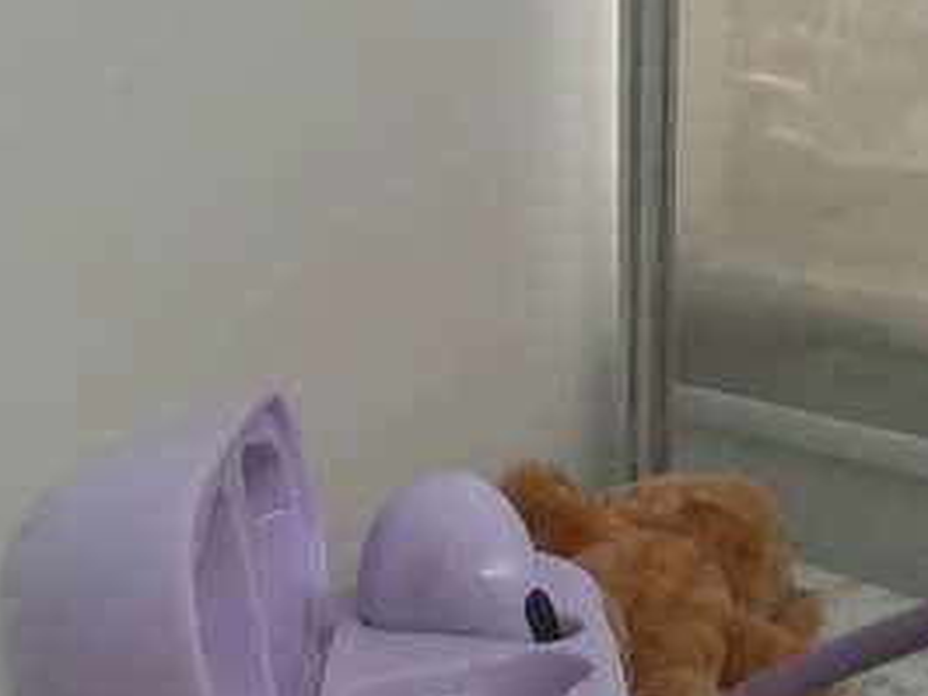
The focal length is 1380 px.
Which is horizontally closer to the right edge of the image, the earbud at x=449, y=564 or the lid?
the earbud

If this photo were cropped to just its left half, would most of the lid survive the crop?
yes

